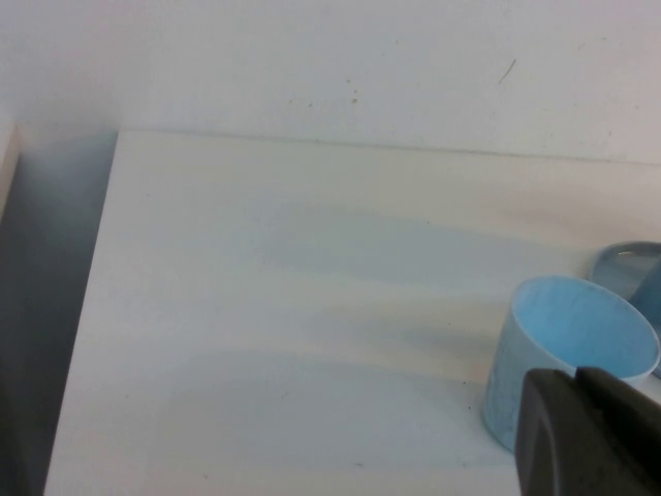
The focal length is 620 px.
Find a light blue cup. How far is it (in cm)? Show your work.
Location: (563, 347)
Opposite edges: (486, 384), (631, 305)
Apparent span = √((631 − 486)² + (384 − 305)²) = 165 px
Actual span ≈ 9.0 cm
Depth = focal length × actual span / apparent span = 620 × 9.0 / 165 = 33.8 cm
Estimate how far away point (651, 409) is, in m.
0.093
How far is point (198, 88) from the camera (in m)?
0.546
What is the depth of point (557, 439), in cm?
8.9
